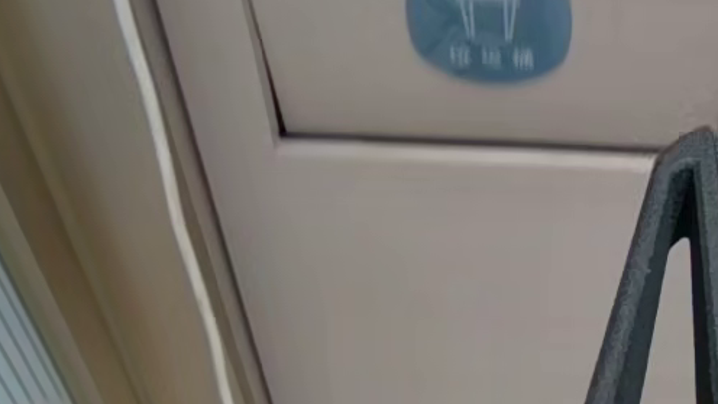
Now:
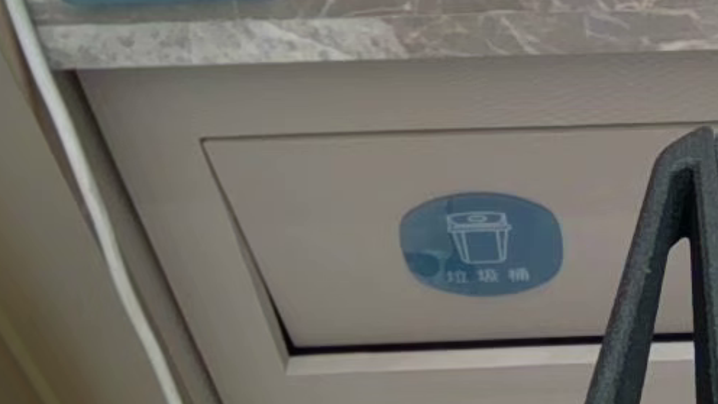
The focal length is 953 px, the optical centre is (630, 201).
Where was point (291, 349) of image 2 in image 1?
[283, 133]
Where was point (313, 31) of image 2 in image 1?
out of view
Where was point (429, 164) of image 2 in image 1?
out of view
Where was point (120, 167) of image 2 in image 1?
out of view
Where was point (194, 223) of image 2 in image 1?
out of view
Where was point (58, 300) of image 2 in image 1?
[52, 20]
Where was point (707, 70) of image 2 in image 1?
out of view
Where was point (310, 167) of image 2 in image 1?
out of view
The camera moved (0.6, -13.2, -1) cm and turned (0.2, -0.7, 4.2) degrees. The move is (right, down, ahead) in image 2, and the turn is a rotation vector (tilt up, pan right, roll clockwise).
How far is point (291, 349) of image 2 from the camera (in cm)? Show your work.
Match in image 1: (283, 133)
Lens distortion: small
Without the rotation = (283, 133) rotated by (-0.2, 0.7, -4.2) degrees = (292, 162)
Shift in y = 162 - 349 = -187 px
Pixels from centre = 162 - 201 = -39 px
Depth = (focal length * move down - pixels from centre * move ahead) / shift = (953 * (-13.2) - (-39) * (-1)) / (-187) = (-12579.6 - 39) / (-187) = -12618.6 / (-187) = 67.5 cm
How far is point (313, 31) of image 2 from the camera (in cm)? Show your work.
Match in image 1: out of view, so can't triangulate
Estimated depth ~ 43.8 cm
